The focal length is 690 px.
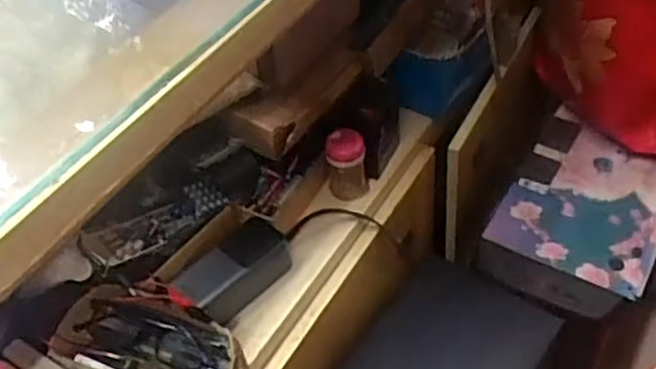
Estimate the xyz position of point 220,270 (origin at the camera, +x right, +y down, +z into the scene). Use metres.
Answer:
(-0.109, 0.087, 0.702)

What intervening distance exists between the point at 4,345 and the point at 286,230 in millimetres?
296

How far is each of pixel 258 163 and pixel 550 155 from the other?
1.539 feet

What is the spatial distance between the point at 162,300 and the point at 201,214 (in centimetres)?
11.2

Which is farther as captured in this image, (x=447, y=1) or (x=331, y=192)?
(x=447, y=1)

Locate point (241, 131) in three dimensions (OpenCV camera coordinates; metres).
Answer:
(-0.093, -0.057, 0.739)

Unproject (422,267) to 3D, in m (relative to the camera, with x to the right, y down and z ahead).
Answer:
(0.118, 0.103, 0.864)

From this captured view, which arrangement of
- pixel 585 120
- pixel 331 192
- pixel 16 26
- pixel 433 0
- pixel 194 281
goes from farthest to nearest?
1. pixel 585 120
2. pixel 433 0
3. pixel 331 192
4. pixel 194 281
5. pixel 16 26

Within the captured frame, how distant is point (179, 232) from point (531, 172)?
52.7 centimetres

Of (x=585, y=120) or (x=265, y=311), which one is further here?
(x=585, y=120)

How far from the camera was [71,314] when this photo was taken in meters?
0.66

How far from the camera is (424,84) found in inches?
36.60

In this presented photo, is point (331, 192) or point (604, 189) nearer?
point (331, 192)

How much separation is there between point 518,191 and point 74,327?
60.7cm

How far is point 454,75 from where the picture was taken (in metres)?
0.95

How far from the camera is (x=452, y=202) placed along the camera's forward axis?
3.335ft

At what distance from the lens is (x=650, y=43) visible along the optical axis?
851 mm

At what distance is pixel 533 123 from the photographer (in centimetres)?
104.9

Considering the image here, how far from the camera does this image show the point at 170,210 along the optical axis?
72.1 centimetres

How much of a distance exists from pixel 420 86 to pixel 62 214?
62.5 cm

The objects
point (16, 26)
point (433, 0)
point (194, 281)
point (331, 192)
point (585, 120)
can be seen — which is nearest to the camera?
point (16, 26)

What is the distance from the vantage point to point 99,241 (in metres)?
0.68

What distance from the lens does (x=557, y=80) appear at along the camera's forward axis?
1.04 meters
